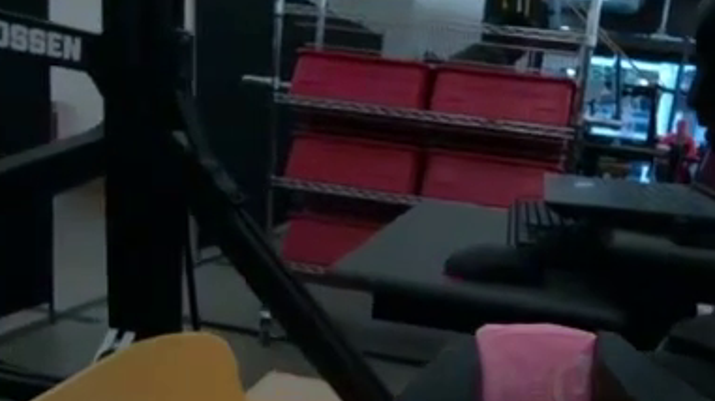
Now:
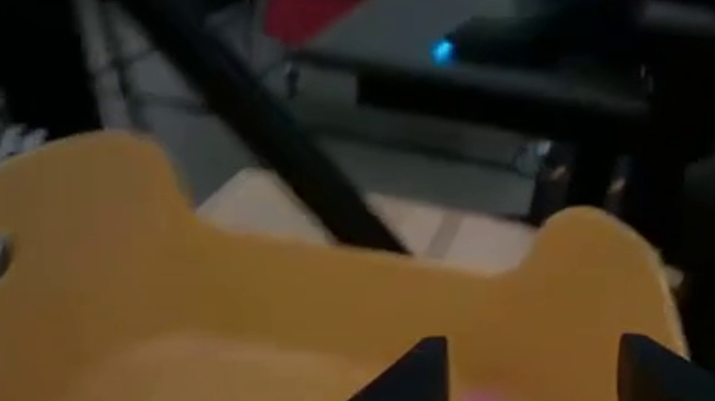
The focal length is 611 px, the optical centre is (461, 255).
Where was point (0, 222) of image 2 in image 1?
[108, 397]
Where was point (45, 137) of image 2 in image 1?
[135, 338]
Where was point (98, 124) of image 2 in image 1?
[179, 327]
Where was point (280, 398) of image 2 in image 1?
out of view
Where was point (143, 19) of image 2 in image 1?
[233, 250]
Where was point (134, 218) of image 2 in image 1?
[200, 400]
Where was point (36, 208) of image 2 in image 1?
[133, 389]
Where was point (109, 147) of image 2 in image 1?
[192, 343]
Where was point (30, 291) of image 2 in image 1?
out of view
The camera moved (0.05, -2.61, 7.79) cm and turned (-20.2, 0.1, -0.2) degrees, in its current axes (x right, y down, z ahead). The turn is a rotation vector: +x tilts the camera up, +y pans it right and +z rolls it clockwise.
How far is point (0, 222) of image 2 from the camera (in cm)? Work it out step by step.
Same point in image 1: (108, 397)
Lens distortion: small
Corrected for the turn = (108, 397) rotated by (20.2, -0.1, 0.2) degrees = (113, 178)
Parallax in x = 113 - 0 = 113 px
Pixels from centre = 113 - 461 = -348 px
Depth = (focal length × move right - pixels from centre × move ahead) / parallax = (611 × 0.05 - (-348) × 7.79) / 113 = (30.55 - (-2710.92)) / 113 = 2741.47 / 113 = 24.3 cm
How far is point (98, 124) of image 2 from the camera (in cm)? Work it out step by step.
Same point in image 1: (179, 327)
Lens distortion: small
Corrected for the turn = (179, 327) rotated by (20.2, -0.1, 0.2) degrees = (172, 107)
Parallax in x = 172 - 98 = 74 px
Pixels from centre = 172 - 461 = -289 px
Depth = (focal length × move right - pixels from centre × move ahead) / parallax = (611 × 0.05 - (-289) × 7.79) / 74 = (30.55 - (-2251.31)) / 74 = 2281.86 / 74 = 30.8 cm
